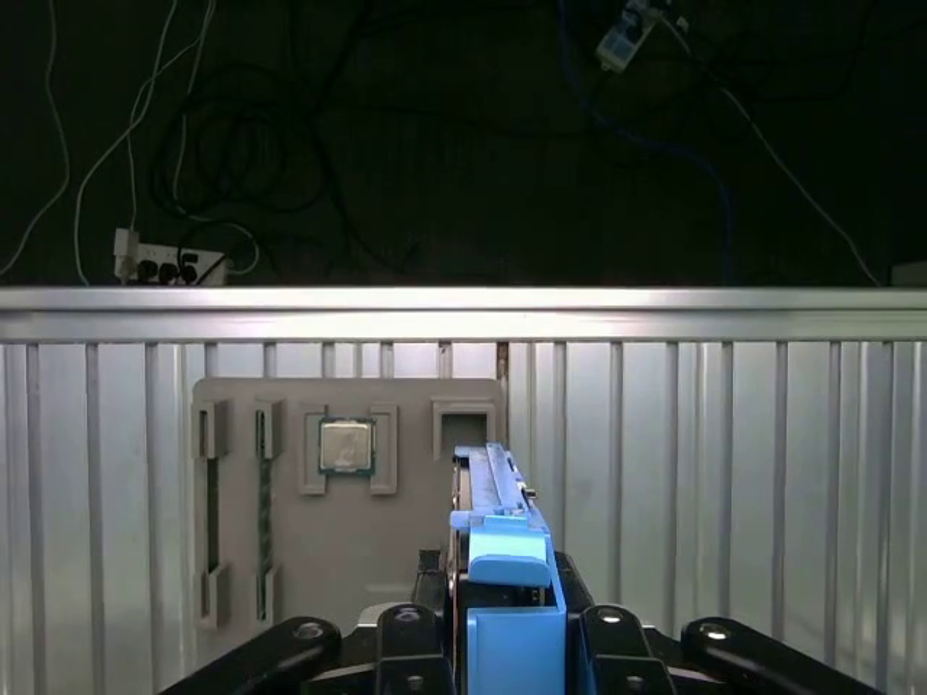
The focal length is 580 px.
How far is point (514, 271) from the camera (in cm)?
123.9
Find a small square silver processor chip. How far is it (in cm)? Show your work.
Position in the image: (345, 437)
Endpoints: (346, 420), (346, 472)
Apparent size = 472 - 420 = 52 px
Actual size: about 3.4 cm
Depth = focal length * actual size / apparent size = 580 * 3.4 / 52 = 37.9 cm
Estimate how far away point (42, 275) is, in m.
1.195
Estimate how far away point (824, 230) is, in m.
1.273
